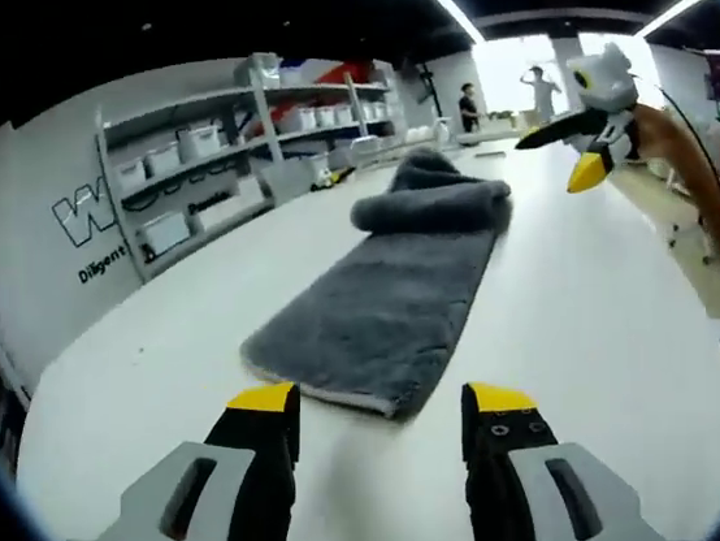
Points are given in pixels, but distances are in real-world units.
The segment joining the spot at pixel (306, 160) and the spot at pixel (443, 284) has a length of 295.4 cm.
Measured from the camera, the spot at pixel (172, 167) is 171.9 cm away.
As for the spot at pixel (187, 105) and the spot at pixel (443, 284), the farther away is the spot at pixel (187, 105).
